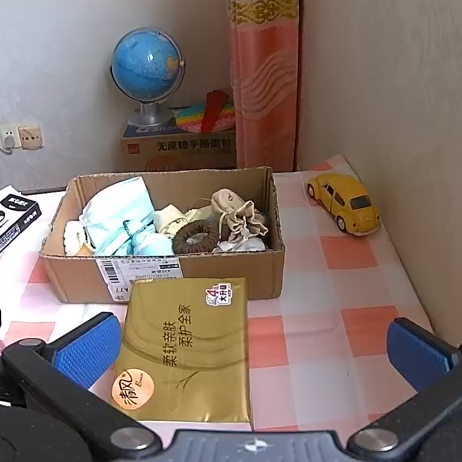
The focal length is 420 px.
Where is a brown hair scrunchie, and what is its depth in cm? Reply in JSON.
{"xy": [193, 229], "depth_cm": 39.8}
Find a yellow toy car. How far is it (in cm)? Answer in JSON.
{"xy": [339, 194], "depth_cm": 47.7}
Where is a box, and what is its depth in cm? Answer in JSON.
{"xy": [79, 279], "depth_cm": 36.3}
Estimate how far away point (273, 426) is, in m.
0.29
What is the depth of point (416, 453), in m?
0.06
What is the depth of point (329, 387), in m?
0.32
